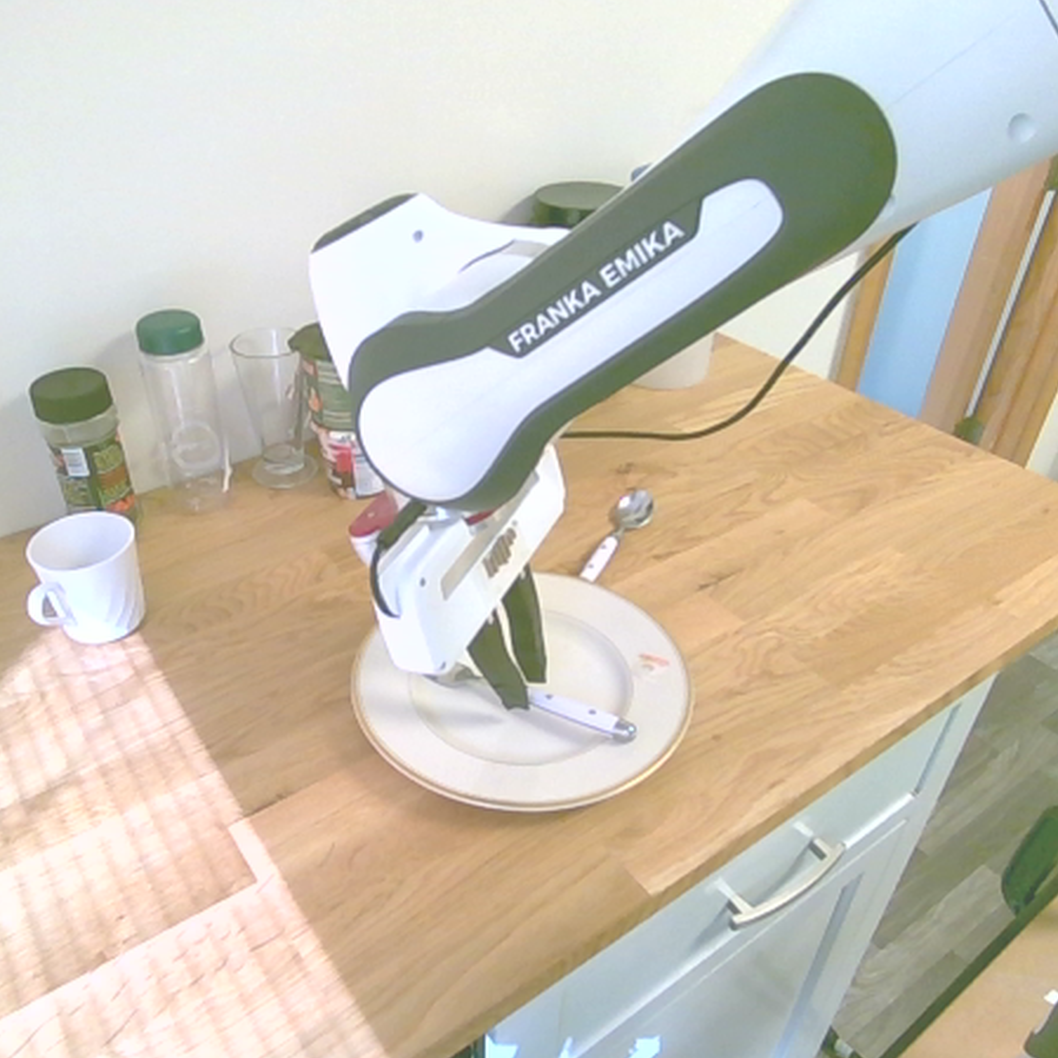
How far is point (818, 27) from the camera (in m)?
0.303
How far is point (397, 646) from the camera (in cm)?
56.0
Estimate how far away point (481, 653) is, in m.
0.639
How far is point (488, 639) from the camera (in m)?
0.622
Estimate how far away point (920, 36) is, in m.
0.290
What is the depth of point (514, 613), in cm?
65.8
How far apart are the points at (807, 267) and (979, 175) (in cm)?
6.3
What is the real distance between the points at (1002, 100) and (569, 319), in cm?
15.4
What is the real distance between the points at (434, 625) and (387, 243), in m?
0.218
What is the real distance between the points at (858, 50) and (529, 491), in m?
0.370
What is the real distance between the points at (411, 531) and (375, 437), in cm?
13.8
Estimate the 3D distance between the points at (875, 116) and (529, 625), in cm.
41.7
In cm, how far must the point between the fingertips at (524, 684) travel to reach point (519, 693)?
2.4
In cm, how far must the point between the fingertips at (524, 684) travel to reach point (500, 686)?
2.6
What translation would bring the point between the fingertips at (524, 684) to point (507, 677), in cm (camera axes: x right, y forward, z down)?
-1.4, -3.3, -0.9
